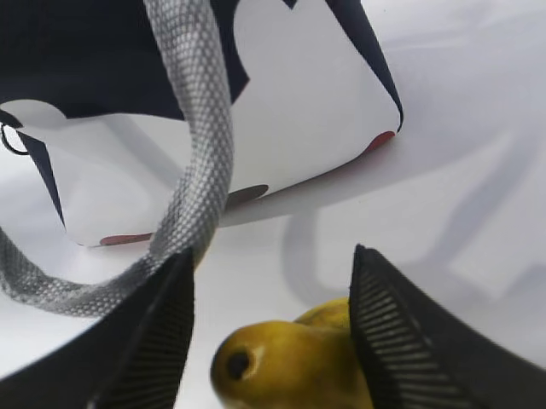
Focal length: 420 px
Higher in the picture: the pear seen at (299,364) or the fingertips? The fingertips.
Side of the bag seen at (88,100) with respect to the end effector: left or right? Left.
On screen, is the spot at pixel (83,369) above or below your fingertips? Below.
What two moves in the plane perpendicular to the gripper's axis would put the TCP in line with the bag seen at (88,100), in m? Left 0.08 m / up 0.03 m.
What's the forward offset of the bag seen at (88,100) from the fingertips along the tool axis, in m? 0.08 m.
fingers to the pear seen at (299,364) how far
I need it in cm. 3 cm.
